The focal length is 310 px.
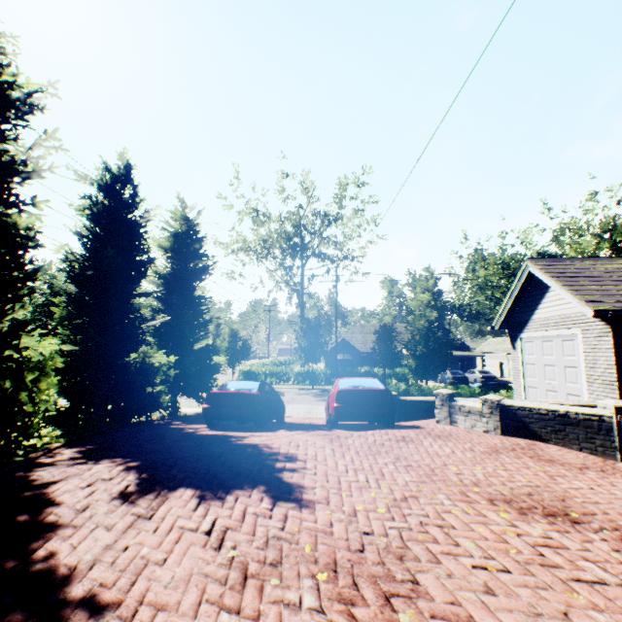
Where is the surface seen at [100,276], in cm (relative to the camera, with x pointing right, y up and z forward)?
(-735, 120, 1086)

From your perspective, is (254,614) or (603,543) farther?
(603,543)

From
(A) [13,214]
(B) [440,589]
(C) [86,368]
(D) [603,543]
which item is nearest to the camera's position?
(B) [440,589]

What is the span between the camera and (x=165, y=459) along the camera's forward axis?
234 inches

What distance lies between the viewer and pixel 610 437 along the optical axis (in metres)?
6.28

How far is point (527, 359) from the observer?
12930 mm

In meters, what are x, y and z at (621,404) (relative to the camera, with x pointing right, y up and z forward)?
(6.22, -1.88, 6.23)

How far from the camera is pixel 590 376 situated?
382 inches

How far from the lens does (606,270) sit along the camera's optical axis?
10.9m

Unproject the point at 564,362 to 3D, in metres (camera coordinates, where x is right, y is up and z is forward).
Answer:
(8.85, -1.82, 10.88)

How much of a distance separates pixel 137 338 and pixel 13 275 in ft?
14.1

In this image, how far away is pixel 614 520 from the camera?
398cm

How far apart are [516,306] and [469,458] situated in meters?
10.0

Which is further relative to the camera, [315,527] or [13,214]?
[13,214]

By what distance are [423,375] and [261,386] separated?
511 inches

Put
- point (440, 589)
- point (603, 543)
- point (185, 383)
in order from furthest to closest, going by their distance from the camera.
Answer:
1. point (185, 383)
2. point (603, 543)
3. point (440, 589)

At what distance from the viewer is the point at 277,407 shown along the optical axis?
12.1 meters

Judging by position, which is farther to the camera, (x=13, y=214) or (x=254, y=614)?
(x=13, y=214)

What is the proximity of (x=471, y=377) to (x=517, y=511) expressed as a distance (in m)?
34.4

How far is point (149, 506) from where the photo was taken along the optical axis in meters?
4.14

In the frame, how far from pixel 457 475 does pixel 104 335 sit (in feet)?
36.1

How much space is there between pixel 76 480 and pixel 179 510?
224 centimetres

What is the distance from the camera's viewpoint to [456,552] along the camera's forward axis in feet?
10.6
